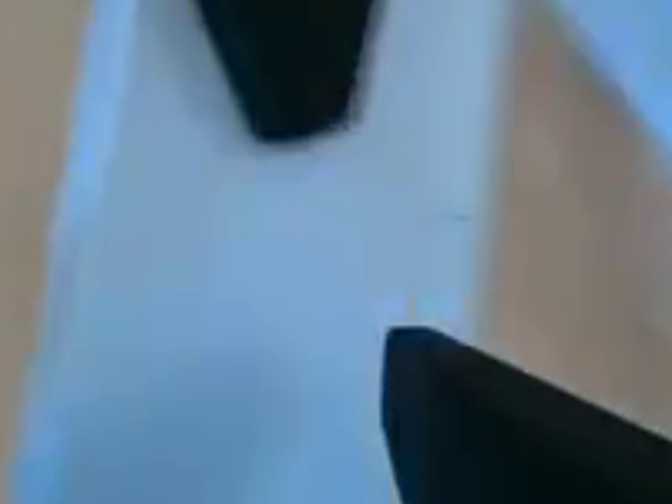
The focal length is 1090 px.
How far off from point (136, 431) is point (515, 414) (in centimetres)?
3.9

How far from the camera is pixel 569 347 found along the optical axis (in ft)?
0.876

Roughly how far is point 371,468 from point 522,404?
36 millimetres

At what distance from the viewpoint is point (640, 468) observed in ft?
0.278

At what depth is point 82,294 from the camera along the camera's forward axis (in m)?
0.108

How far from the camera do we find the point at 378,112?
5.08 inches

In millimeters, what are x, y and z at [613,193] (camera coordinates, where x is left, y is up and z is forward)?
(-64, 15, 287)

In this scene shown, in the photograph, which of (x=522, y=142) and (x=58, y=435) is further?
(x=522, y=142)

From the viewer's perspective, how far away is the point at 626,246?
0.922 feet

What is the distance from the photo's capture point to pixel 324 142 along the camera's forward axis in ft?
0.408

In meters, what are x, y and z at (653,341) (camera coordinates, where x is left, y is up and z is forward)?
(-0.068, -0.019, 0.271)

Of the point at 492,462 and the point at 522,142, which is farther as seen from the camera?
the point at 522,142

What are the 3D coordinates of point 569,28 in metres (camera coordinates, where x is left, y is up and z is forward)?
(-0.059, 0.059, 0.308)

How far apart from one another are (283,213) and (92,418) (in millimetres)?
31

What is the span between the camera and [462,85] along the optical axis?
0.137m

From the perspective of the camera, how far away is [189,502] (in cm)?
11.4

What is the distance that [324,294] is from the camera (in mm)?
123

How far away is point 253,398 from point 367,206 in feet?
0.083

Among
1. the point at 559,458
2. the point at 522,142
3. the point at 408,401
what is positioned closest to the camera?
the point at 559,458

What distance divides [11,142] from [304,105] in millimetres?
171

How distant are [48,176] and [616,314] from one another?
13.6 cm

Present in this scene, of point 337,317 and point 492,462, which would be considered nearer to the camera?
point 492,462

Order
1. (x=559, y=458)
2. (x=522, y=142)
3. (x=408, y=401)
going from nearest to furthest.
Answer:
1. (x=559, y=458)
2. (x=408, y=401)
3. (x=522, y=142)
